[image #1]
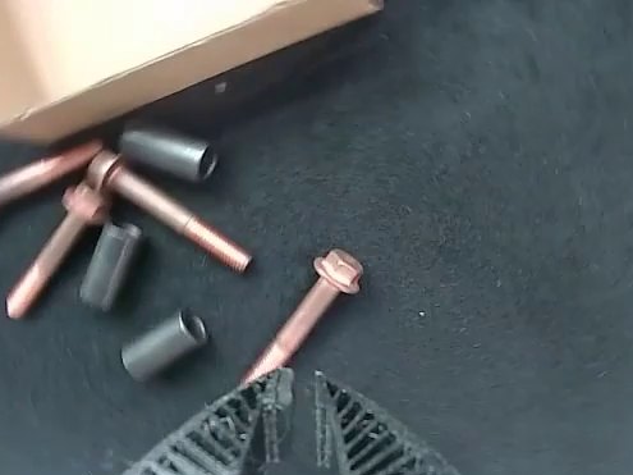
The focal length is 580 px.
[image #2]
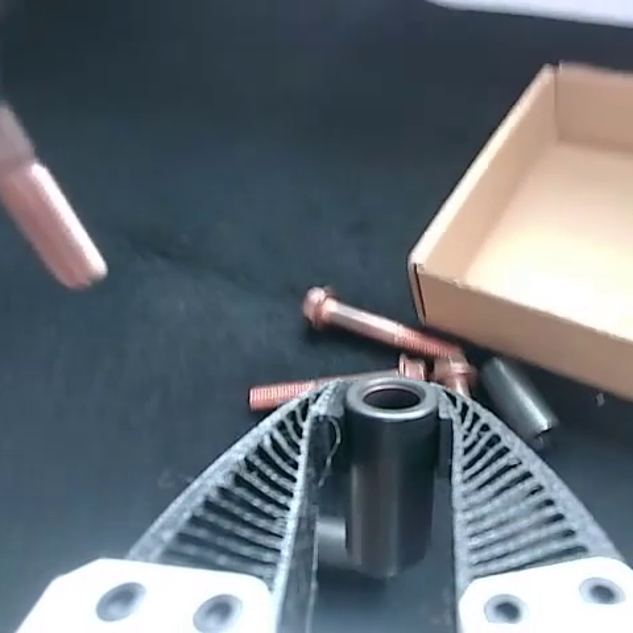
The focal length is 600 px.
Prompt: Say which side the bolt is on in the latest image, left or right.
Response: Right.

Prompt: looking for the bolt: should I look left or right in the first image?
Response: Left.

